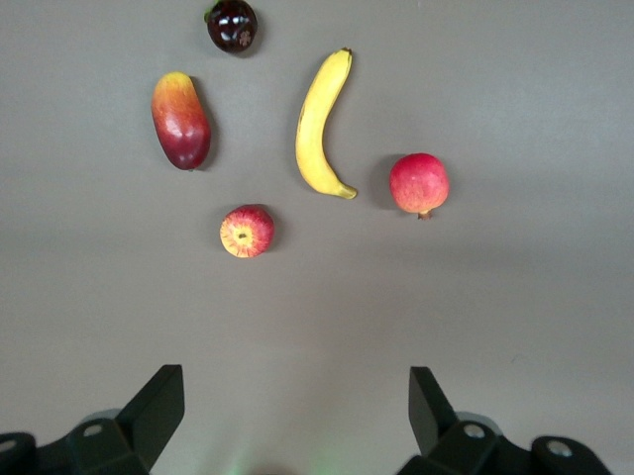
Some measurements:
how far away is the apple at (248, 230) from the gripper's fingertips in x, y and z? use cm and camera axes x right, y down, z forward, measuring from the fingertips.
(-8.3, -7.7, 33.4)
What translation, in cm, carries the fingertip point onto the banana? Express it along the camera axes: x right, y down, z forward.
(2.2, -26.2, 31.4)
